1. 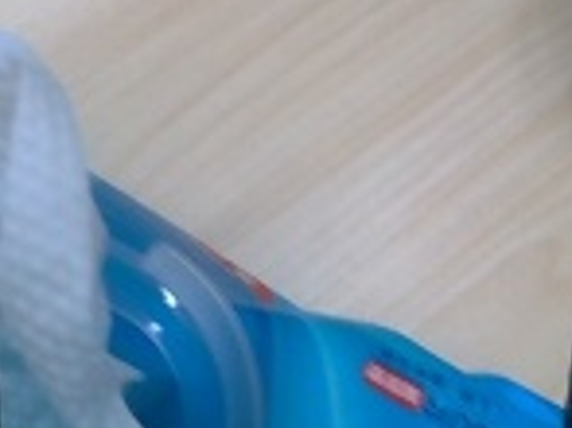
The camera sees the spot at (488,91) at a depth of 11.4 inches.
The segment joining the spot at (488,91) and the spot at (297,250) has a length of 3.5 inches.
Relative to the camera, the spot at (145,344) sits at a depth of 5.8 inches.
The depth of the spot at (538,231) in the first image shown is 10.4 inches.
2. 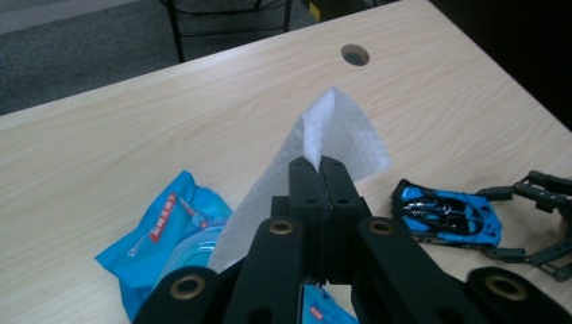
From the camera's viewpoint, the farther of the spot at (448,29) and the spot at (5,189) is the spot at (448,29).
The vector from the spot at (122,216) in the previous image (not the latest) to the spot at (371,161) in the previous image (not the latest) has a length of 5.0 inches.
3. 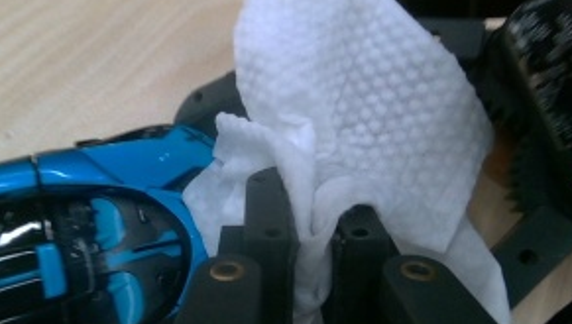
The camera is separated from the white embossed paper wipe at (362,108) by 3.9 inches.
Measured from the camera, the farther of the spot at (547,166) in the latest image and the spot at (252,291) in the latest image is the spot at (547,166) in the latest image.
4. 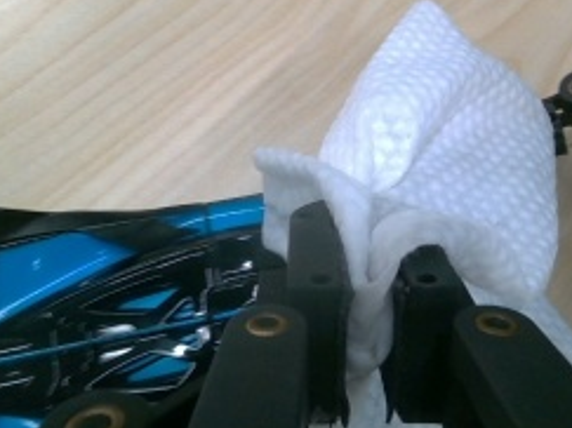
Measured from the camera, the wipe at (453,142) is 4.2 inches away.
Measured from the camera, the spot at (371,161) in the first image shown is 10.7 inches away.
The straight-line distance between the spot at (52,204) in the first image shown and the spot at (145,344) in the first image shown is 1.7 inches.
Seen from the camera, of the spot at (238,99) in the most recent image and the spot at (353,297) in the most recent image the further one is the spot at (238,99) in the most recent image.
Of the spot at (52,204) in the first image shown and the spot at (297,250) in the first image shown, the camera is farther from the spot at (297,250) in the first image shown.
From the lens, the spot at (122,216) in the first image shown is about 6.3 inches away.
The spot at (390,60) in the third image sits 3.7 inches from the camera.
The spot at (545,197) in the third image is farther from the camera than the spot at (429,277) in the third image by 1.0 inches.
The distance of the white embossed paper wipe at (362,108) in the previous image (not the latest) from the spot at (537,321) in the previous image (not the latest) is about 4.9 inches.
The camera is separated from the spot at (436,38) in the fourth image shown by 4.4 inches.
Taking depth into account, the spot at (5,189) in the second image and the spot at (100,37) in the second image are 48.0 inches apart.
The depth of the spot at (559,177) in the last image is 7.2 inches.
